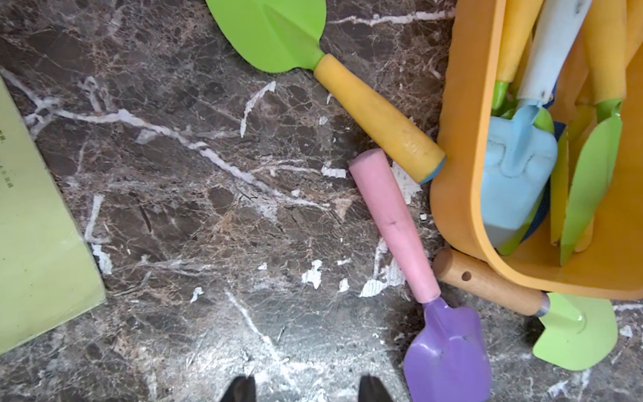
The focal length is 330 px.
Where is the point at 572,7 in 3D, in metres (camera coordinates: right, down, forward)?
(0.143, -0.103, 0.196)

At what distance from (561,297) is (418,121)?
6.72 inches

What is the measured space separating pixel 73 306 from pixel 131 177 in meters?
0.080

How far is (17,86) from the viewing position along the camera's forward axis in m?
0.189

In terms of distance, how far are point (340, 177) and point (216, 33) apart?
123mm

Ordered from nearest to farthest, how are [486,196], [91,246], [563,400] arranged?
[91,246]
[486,196]
[563,400]

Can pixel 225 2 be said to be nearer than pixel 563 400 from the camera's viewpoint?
Yes

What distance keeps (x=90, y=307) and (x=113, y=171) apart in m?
0.079

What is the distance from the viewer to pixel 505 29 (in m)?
0.210

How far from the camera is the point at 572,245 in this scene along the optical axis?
0.821 feet

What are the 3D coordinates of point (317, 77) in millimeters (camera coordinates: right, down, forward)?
(-3, -78, 223)

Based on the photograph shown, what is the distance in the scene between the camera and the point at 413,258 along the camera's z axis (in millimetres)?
219

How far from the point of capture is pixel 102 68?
20.0cm

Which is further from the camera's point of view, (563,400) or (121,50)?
(563,400)

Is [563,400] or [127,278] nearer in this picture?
[127,278]

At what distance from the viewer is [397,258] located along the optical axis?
22.3 centimetres

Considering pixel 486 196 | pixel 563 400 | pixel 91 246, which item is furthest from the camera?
pixel 563 400

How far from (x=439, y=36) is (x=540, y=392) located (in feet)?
0.925

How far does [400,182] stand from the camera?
0.247 m

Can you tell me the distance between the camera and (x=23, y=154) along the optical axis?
0.189 meters

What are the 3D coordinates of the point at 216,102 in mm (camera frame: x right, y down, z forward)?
(-70, -61, 216)

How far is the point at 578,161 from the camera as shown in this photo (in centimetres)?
22.2

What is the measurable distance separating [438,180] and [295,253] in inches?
4.30
